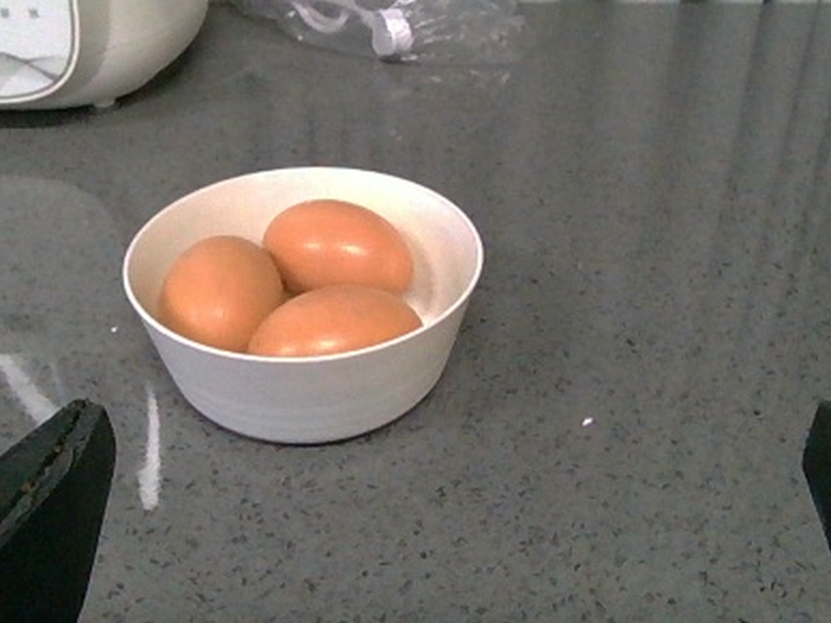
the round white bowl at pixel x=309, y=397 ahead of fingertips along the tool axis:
116mm
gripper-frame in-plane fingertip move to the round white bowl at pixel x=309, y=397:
left by 27mm; down by 96mm
